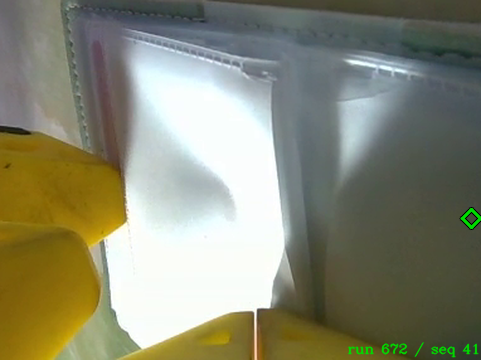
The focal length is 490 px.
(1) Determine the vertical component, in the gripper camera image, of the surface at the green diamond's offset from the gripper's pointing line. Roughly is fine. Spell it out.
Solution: Four centimetres up
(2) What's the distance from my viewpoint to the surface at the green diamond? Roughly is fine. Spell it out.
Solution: Six centimetres
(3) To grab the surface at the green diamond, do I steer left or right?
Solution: Right
